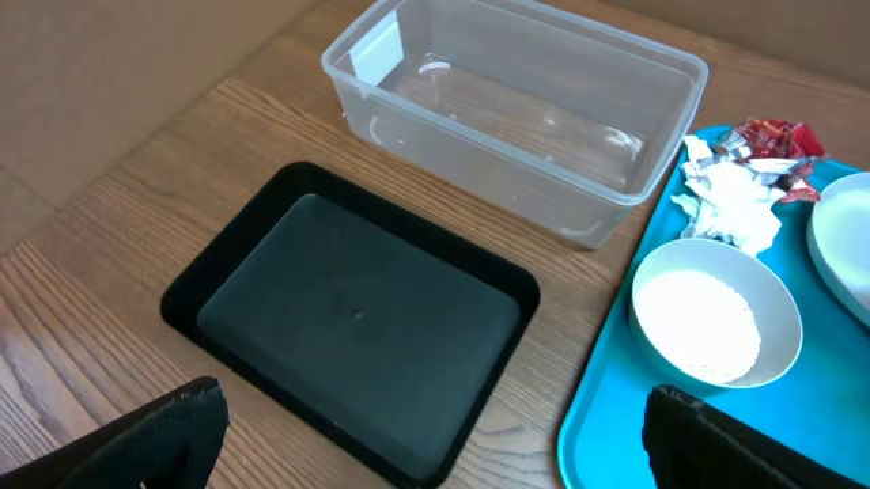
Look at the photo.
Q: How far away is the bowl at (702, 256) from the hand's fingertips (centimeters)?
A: I'd put it at 35.7 centimeters.
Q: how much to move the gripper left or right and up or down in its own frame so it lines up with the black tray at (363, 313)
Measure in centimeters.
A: In the gripper frame, pointing the fingers straight at the black tray at (363, 313) calls for a shift of 6.5 centimeters to the left and 15.3 centimeters down.
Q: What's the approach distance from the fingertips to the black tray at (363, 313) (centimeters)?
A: Approx. 25.3 centimeters.
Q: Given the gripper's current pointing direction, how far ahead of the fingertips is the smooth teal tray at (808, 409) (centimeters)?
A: About 17.7 centimeters along the axis.
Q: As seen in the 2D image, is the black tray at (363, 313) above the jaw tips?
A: Yes.
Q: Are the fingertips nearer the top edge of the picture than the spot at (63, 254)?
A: No.
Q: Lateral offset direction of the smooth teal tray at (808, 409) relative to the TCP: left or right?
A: I'd say right.
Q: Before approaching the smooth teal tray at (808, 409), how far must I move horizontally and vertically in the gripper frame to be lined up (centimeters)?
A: Shift 28.6 centimeters to the right and 18.9 centimeters down.
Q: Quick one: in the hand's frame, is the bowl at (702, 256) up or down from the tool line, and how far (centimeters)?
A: The TCP, moving up or down in gripper coordinates to center on the bowl at (702, 256), needs to go 9.9 centimeters down.
